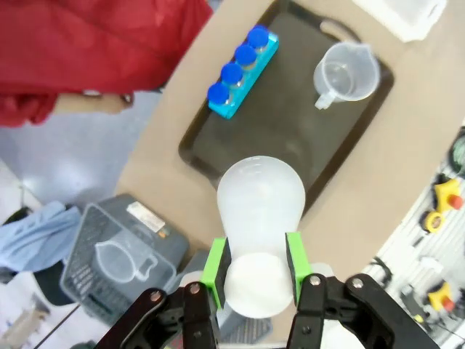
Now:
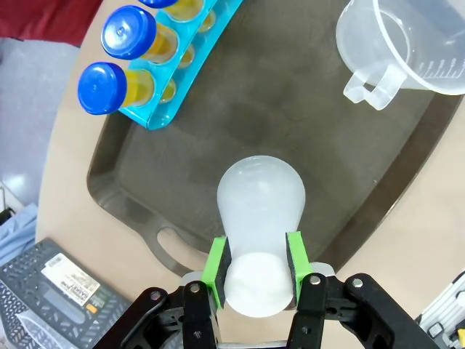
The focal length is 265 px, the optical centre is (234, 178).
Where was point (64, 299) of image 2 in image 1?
[143, 226]
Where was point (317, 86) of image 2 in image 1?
[305, 102]
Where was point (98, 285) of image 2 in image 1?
[164, 223]
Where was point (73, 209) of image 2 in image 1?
[156, 169]
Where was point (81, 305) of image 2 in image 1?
[155, 232]
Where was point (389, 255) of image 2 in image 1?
[350, 197]
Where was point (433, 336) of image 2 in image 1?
[405, 294]
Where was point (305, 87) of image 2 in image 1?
[299, 102]
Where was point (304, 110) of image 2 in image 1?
[298, 113]
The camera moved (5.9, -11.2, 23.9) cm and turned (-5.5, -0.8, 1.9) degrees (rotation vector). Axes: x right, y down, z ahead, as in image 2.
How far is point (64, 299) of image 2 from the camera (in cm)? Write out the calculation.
Match in image 1: (143, 226)
Lens distortion: too large to triangulate
Estimated depth ≈ 28.3 cm
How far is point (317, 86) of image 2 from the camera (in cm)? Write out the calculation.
Match in image 1: (305, 102)
Lens distortion: too large to triangulate
Estimated depth ≈ 22.6 cm
